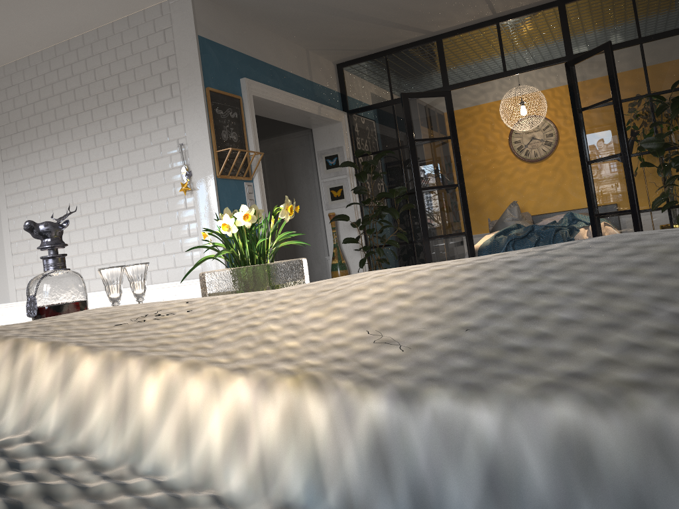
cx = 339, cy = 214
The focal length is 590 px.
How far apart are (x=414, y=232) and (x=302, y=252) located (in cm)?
169

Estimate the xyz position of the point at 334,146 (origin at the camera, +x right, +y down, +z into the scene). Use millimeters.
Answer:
(-62, -842, 7303)

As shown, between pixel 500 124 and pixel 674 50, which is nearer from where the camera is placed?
pixel 674 50

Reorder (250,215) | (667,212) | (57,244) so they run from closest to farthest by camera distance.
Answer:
(250,215) → (57,244) → (667,212)

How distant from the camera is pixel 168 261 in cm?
504

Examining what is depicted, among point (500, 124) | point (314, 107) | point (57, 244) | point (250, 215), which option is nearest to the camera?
point (250, 215)

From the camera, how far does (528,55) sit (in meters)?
6.43

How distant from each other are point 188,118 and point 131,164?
2.43ft

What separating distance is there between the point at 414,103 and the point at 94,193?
351 cm

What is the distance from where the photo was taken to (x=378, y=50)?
281 inches

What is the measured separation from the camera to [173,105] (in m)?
5.00

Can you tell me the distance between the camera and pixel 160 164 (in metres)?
5.07

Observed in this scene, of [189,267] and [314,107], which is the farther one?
[314,107]

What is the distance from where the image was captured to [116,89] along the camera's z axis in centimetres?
529

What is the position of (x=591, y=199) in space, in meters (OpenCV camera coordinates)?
(2.63, -0.16, 6.14)

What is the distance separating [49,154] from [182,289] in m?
2.02

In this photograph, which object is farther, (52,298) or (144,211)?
(144,211)

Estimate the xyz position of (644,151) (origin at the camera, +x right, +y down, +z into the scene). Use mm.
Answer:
(3097, -639, 5950)

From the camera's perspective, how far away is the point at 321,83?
22.8ft

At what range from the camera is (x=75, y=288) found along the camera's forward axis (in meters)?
1.64

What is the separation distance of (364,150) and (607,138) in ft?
8.36

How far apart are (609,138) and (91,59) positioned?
504 centimetres

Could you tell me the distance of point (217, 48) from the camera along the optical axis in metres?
5.16
